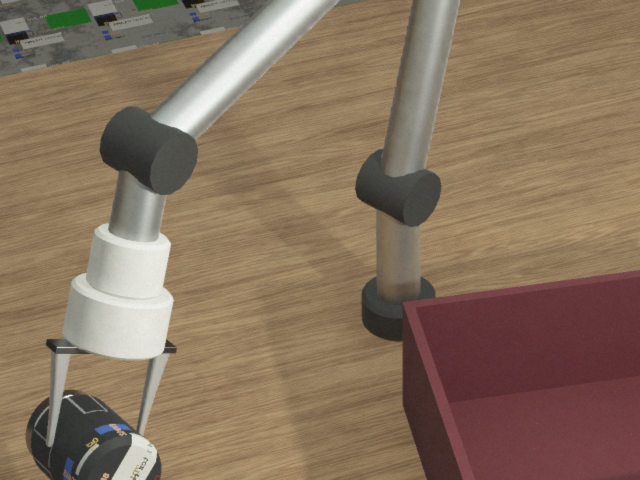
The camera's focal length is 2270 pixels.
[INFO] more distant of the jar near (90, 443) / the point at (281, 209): the point at (281, 209)
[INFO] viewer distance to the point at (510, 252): 2.22 m
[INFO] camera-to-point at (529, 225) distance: 2.25 m
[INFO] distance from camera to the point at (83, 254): 2.23 m
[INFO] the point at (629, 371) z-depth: 2.06 m
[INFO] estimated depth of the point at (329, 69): 2.48 m
